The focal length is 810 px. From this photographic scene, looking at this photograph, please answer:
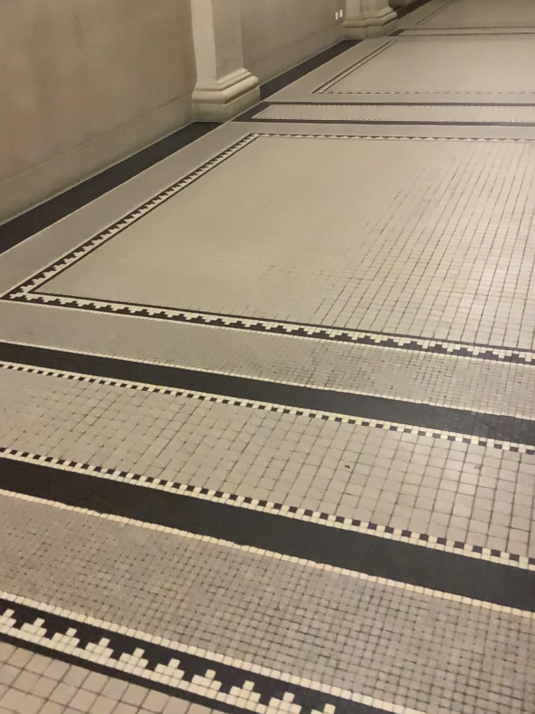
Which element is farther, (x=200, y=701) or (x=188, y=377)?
(x=188, y=377)

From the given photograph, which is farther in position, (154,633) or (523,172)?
(523,172)

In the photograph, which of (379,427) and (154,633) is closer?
(154,633)

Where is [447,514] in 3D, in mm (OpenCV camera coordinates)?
(428, 374, 1982)

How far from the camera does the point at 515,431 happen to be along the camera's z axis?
2.26 m

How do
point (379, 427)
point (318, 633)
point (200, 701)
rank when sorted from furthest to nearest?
point (379, 427) → point (318, 633) → point (200, 701)

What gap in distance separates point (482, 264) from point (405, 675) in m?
2.07

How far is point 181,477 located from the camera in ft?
7.12

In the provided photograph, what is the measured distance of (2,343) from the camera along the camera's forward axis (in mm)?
2902

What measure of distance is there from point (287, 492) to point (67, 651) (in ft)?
2.21

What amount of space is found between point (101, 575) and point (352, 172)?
3.23 metres

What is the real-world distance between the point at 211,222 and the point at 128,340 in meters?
1.24

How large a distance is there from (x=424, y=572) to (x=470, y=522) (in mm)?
202

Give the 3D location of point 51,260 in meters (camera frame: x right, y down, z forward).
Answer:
(-0.98, -0.44, 3.61)

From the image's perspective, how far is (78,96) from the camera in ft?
15.0

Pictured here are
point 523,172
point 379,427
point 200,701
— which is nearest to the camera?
point 200,701

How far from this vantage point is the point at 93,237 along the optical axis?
3.86 m

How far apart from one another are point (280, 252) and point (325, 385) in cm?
115

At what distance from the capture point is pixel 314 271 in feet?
11.0

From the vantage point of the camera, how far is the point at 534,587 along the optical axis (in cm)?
177

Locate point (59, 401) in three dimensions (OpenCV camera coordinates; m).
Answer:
(-0.66, 0.14, 2.55)

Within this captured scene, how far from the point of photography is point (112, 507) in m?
2.07

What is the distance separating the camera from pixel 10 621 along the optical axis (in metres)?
1.75
